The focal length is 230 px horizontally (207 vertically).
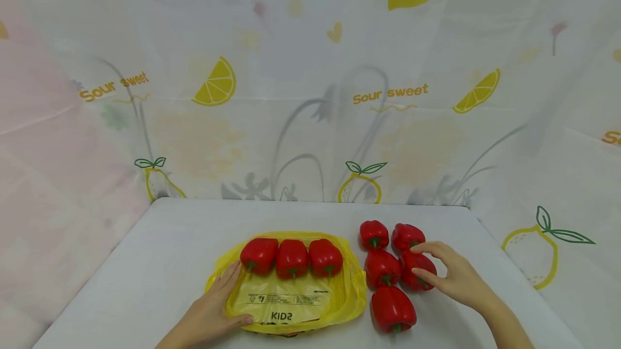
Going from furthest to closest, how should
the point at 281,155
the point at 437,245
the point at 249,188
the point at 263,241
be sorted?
the point at 249,188 > the point at 281,155 > the point at 263,241 > the point at 437,245

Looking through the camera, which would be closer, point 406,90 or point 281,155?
point 406,90

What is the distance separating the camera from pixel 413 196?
2.312 ft

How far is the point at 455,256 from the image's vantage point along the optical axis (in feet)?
1.295

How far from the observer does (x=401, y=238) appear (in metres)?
0.550

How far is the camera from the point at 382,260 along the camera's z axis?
0.492m

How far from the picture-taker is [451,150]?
609 mm

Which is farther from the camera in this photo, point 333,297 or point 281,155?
point 281,155

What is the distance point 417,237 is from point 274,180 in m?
0.405

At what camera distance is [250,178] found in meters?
0.647

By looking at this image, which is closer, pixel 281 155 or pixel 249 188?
pixel 281 155

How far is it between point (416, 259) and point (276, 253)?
1.004ft

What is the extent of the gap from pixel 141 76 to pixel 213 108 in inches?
5.88

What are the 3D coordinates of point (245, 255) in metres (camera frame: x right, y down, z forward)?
(-0.147, 0.187, 0.475)

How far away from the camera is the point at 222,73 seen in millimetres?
467

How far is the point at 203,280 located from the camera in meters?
0.469

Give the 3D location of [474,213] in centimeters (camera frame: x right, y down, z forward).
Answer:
(47.7, 13.0, 68.9)

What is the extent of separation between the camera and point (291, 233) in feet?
1.768

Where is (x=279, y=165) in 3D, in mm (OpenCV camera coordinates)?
(-102, -26, 625)

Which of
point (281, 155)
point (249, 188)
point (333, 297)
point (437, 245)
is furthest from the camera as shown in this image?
point (249, 188)

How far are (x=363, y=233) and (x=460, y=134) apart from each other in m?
0.374

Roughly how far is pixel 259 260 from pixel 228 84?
41.5 centimetres

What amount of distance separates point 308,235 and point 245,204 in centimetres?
23.8
